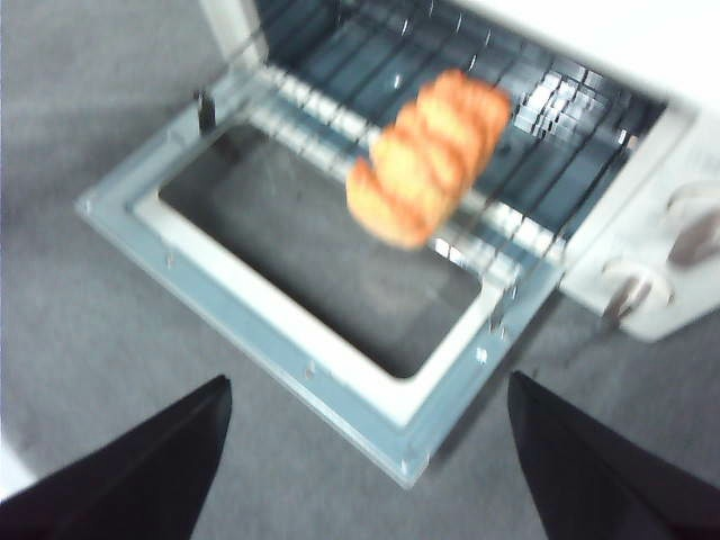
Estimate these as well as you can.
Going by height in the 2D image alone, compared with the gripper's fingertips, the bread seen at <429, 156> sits higher.
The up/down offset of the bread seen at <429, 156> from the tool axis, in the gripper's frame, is 31 mm up.
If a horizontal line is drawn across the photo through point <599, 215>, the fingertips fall below it.
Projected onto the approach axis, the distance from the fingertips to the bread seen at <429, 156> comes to 159 mm.
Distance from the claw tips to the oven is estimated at 247 mm.
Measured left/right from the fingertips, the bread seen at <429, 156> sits 30 mm to the right.
